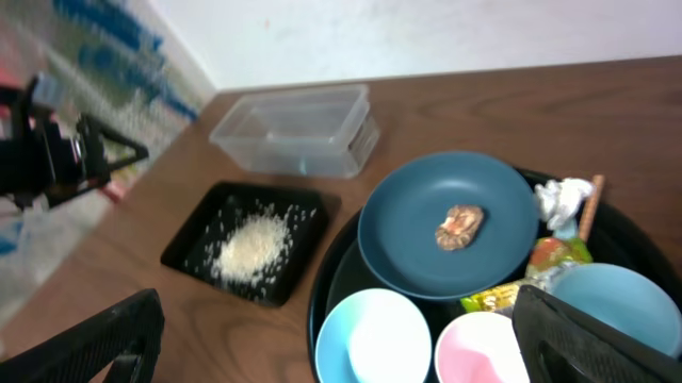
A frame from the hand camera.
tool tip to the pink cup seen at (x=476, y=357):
10.3 in
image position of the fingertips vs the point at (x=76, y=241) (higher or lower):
lower
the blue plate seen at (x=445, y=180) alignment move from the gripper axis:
5.6 in right, then 4.4 in down
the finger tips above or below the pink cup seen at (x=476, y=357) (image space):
above
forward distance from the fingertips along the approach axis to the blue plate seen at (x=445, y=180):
14.2 in
